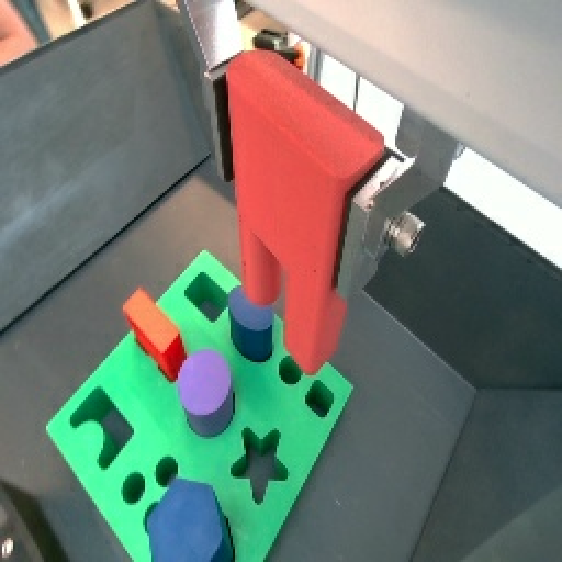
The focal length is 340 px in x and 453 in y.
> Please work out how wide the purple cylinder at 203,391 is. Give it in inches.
1.8
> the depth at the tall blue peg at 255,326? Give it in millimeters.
349
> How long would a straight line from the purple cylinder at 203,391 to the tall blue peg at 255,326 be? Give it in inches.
2.8
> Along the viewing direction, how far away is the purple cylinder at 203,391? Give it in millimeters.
317
